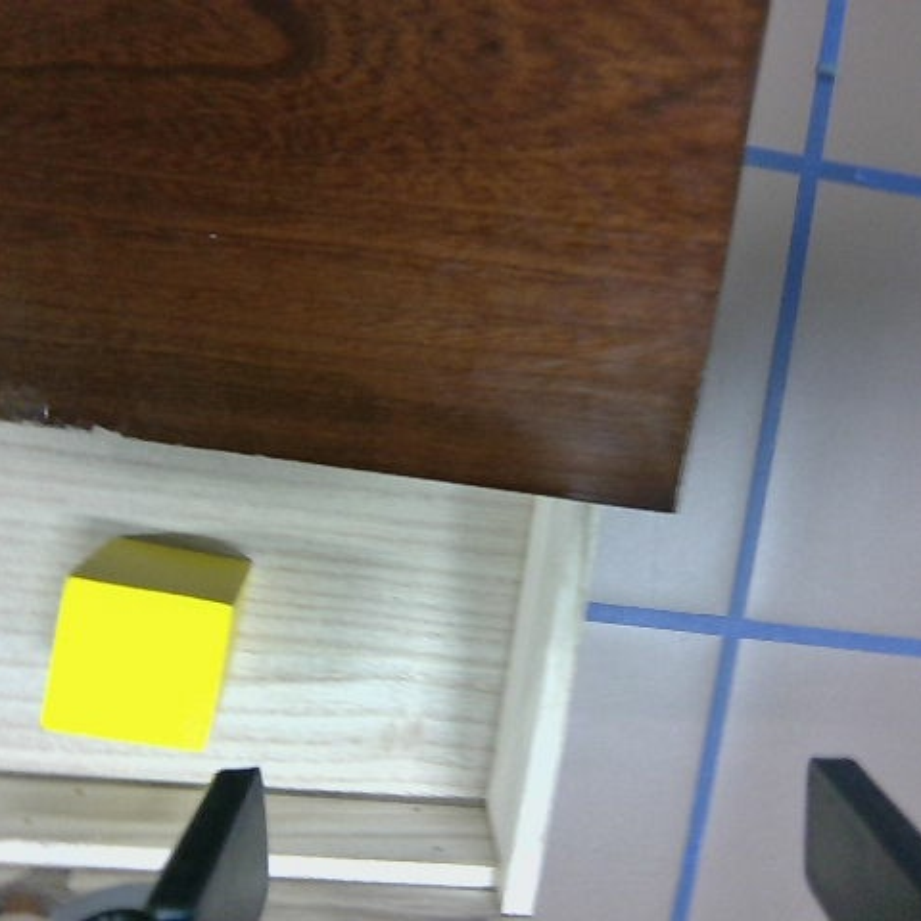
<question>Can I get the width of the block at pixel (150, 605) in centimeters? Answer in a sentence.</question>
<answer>My estimate is 5.2 cm.</answer>
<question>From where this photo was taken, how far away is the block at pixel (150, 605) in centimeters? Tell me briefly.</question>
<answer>27.2 cm from the camera.</answer>
